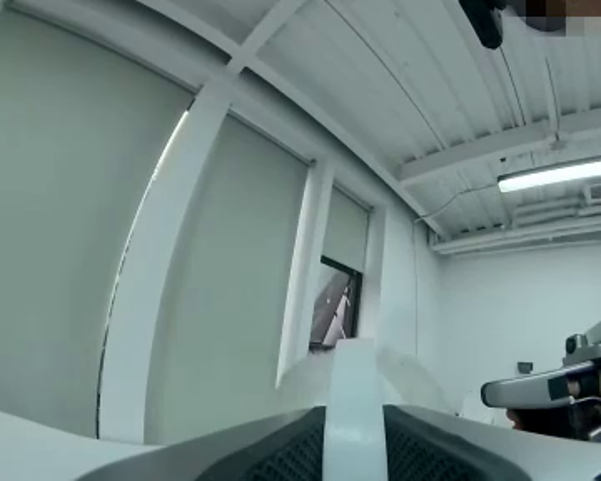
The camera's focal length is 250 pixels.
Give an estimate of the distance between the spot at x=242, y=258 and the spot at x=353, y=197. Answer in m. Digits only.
1.26

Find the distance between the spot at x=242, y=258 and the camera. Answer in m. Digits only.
1.57

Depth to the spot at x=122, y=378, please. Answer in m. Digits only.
0.90

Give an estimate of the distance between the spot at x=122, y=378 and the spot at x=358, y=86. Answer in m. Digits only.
2.15

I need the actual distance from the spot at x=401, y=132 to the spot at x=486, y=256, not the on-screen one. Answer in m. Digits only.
1.99

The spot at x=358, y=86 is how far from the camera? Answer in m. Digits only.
1.67

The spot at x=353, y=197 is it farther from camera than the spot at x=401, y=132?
yes

